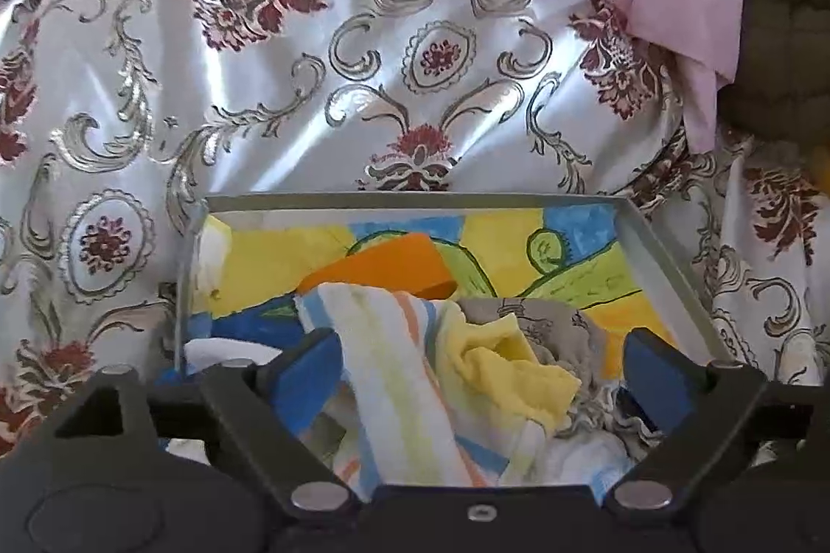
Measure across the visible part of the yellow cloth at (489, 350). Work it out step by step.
Physical size ≈ 7.5 cm
Endpoints: (440, 319), (570, 403)
Size in pixels = √((570 − 440)² + (403 − 319)²) = 155 px
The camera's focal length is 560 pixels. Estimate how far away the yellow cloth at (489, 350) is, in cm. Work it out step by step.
Distance from the camera = focal length × physical size ÷ size in pixels = 560 × 7.5 ÷ 155 = 27.1 cm
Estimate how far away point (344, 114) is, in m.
0.415
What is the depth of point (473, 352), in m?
0.258
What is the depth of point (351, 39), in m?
0.445
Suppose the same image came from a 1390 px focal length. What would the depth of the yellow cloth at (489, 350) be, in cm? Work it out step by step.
Distance from the camera = focal length × physical size ÷ size in pixels = 1390 × 7.5 ÷ 155 = 67.3 cm
